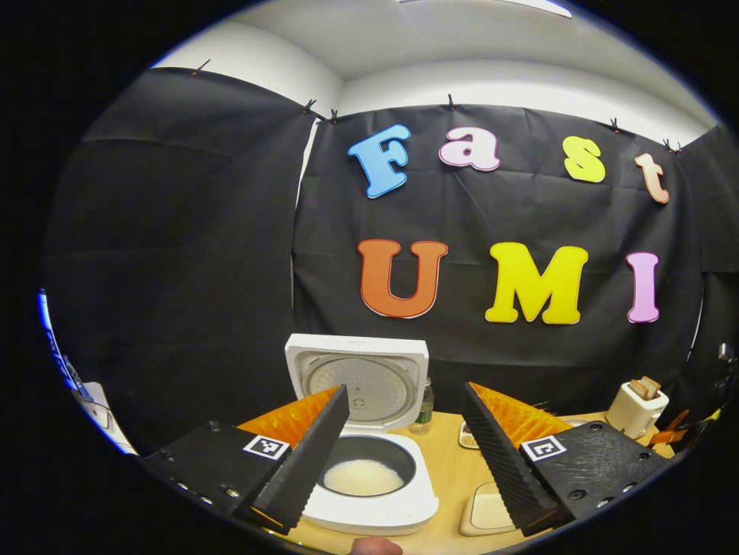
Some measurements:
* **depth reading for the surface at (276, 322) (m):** 0.852
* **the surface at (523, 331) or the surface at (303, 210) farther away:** surface at (303, 210)
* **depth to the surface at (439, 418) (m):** 0.583
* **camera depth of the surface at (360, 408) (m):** 0.381
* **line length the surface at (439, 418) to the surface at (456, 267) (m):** 0.533
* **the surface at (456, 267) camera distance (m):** 0.732
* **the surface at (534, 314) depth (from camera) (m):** 0.618
